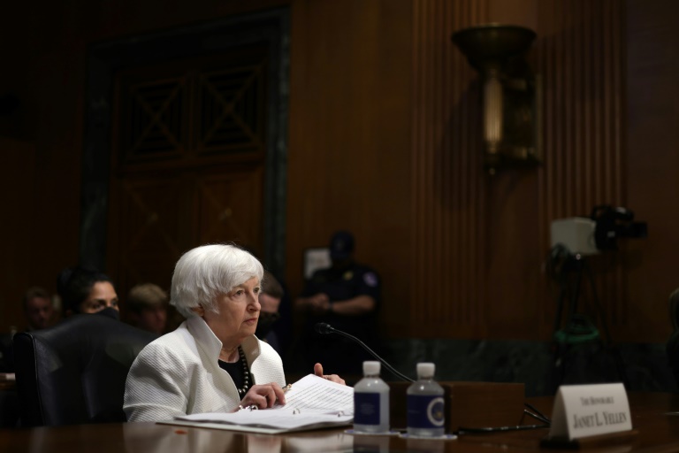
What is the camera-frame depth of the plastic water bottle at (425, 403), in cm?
196.8
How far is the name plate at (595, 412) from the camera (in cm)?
197.4
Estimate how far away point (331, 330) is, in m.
2.60
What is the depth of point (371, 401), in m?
2.04
